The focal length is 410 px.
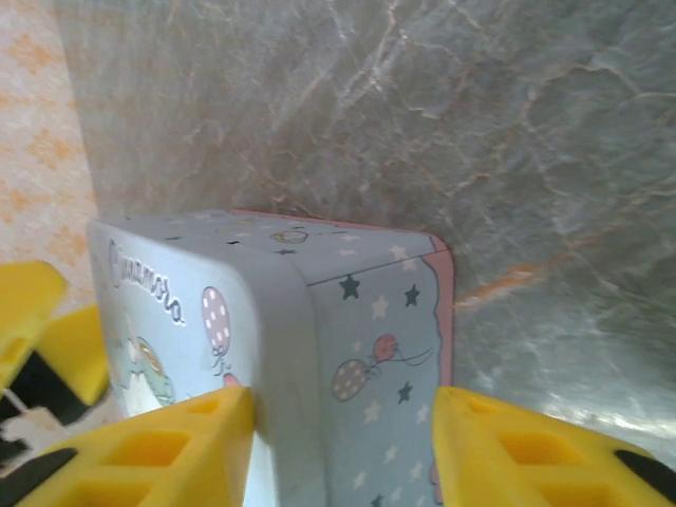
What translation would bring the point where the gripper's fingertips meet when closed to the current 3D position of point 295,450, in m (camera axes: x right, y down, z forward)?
(-0.012, 0.013, 0.006)

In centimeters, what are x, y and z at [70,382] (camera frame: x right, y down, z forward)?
(-15.2, 7.4, 22.9)

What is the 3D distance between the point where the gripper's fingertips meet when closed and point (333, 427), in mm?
18

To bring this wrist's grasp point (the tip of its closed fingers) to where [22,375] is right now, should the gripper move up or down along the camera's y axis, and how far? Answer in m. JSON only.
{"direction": "down", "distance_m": 0.034}

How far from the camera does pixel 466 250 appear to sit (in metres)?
0.131

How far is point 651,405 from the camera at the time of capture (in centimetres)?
9.9

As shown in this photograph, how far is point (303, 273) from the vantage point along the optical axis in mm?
100

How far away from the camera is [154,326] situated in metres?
0.143

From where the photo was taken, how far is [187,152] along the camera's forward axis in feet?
0.948

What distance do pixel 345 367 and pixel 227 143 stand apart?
17.7cm

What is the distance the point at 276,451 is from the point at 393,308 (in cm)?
4.7

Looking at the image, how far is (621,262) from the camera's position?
99 mm

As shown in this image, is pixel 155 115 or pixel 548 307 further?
pixel 155 115

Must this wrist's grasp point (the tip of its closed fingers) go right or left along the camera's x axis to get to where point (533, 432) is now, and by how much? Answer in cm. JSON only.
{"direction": "right", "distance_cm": 3.3}

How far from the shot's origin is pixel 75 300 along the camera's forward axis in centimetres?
57.9

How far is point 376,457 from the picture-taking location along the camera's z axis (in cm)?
12.2

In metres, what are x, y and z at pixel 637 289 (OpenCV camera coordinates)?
(0.070, 0.010, 0.097)

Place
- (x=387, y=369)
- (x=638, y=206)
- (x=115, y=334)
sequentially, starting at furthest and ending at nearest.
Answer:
(x=115, y=334) > (x=387, y=369) > (x=638, y=206)

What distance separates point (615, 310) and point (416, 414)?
6.6cm

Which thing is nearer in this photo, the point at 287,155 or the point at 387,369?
the point at 387,369

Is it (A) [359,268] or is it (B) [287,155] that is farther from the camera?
(B) [287,155]

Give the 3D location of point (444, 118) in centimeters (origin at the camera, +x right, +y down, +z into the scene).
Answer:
(3.2, -4.1, 13.0)

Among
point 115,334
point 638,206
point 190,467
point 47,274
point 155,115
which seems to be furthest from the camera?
point 155,115

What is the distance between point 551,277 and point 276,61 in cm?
15.2

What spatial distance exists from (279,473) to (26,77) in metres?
0.720

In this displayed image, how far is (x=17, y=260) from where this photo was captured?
0.550 m

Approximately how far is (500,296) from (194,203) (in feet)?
0.758
